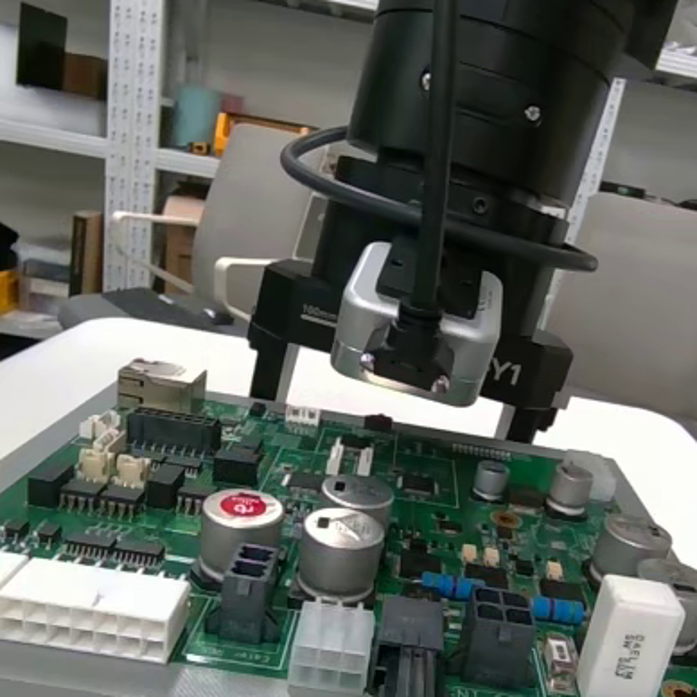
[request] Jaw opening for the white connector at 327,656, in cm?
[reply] 1.4 centimetres
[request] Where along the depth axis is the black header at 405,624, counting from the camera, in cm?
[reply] 13.5 centimetres
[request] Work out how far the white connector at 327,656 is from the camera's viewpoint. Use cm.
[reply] 12.9 centimetres
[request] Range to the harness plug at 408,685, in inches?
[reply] 4.8 inches
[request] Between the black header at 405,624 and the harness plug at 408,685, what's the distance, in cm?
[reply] 1.5 centimetres
